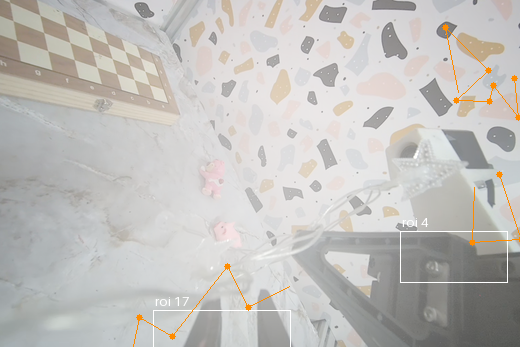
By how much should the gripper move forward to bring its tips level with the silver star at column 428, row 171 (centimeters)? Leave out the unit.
6.6
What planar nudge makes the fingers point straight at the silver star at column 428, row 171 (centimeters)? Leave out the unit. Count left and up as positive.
[-11.7, +2.4]
